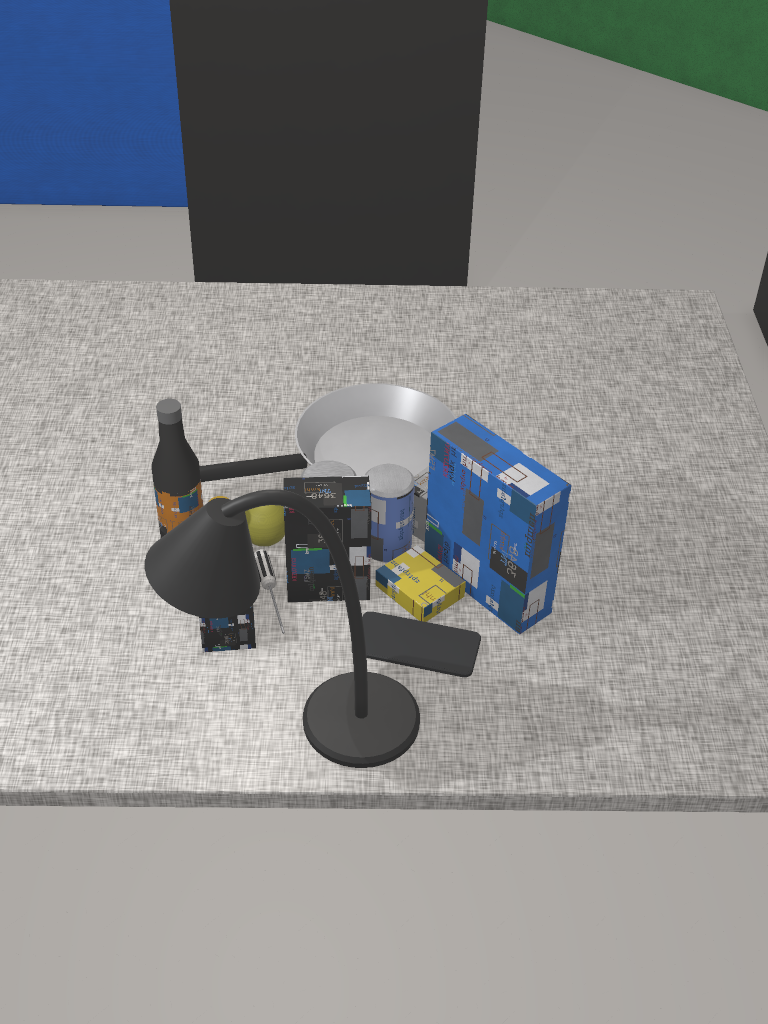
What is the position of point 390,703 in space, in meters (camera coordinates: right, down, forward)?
(0.008, 0.223, 1.483)

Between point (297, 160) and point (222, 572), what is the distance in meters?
1.94

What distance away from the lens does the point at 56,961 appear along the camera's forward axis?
192.7cm

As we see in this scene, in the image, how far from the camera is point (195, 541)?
4.099ft

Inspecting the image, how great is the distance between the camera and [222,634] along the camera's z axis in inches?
60.70

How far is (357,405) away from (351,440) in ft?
0.22

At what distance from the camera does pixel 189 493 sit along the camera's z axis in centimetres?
161.2

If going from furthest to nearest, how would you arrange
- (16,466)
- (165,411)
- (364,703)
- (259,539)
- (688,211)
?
1. (688,211)
2. (16,466)
3. (259,539)
4. (165,411)
5. (364,703)

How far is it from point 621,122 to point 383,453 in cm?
271.4

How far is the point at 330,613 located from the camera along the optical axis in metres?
1.61

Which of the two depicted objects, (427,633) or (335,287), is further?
(335,287)

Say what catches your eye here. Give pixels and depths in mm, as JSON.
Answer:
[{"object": "phone", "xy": [420, 644], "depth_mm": 1566}, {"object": "screwdriver", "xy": [267, 577], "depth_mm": 1632}]

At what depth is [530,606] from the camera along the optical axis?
5.154ft

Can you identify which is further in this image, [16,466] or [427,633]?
[16,466]

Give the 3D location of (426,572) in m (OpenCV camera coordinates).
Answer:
(0.055, 0.078, 1.631)

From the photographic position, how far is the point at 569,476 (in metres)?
1.82

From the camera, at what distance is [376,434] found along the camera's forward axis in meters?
1.88

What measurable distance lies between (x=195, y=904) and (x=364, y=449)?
774 millimetres
